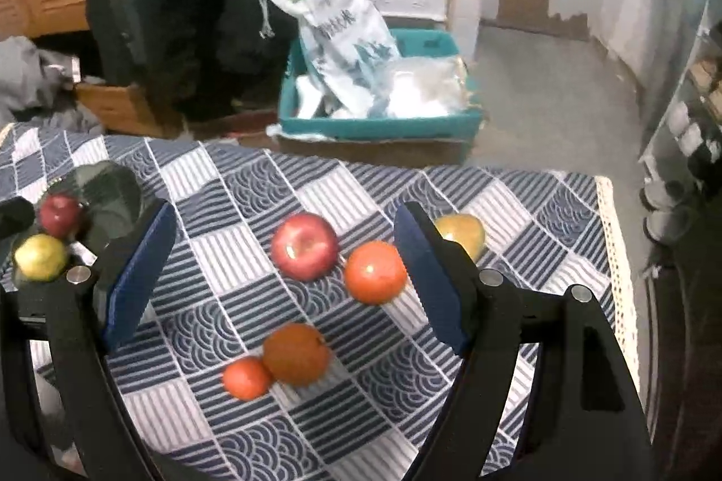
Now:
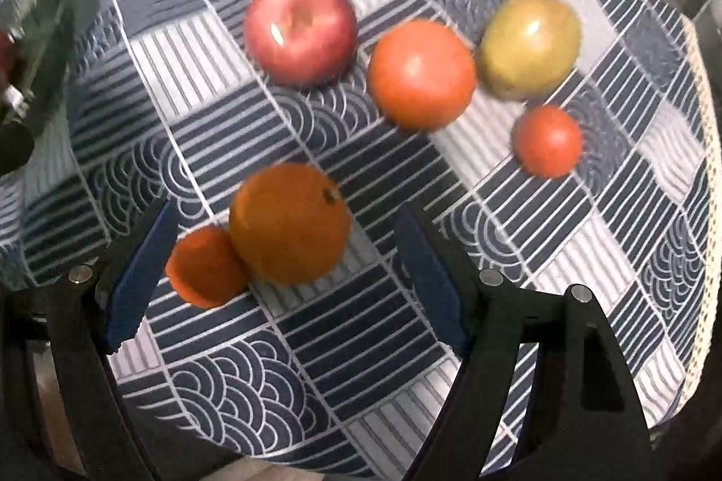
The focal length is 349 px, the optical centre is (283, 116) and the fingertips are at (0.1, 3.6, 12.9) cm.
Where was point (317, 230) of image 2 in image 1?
[312, 357]
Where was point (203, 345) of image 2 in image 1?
[241, 423]
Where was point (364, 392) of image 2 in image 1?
[341, 448]
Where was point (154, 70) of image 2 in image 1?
[208, 261]
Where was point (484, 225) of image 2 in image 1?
[416, 355]
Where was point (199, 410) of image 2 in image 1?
[237, 460]
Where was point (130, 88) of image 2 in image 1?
[191, 271]
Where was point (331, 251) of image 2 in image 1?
[318, 368]
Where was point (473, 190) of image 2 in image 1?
[408, 335]
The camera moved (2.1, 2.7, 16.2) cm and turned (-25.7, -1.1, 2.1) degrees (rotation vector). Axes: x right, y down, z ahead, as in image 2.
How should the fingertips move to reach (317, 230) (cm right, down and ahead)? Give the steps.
Match in image 1: (312, 357)
Lens distortion: too large to triangulate
Depth ≈ 15.3 cm
Right of the camera ≈ 1.6 cm
Down from the camera ≈ 5.2 cm
From the fingertips = (right, down, depth) - fingertips = (1.6, 5.2, 15.3) - (0.1, 3.6, 12.9) = (1.5, 1.6, 2.4) cm
Between the fingers? no
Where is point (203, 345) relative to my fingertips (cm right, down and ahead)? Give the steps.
Match in image 1: (241, 423)
Lens distortion: too large to triangulate
Depth ≈ 16.7 cm
Right of the camera ≈ -4.7 cm
Down from the camera ≈ 13.3 cm
From the fingertips = (right, down, depth) - fingertips = (-4.7, 13.3, 16.7) - (0.1, 3.6, 12.9) = (-4.8, 9.7, 3.8) cm
Between the fingers? no
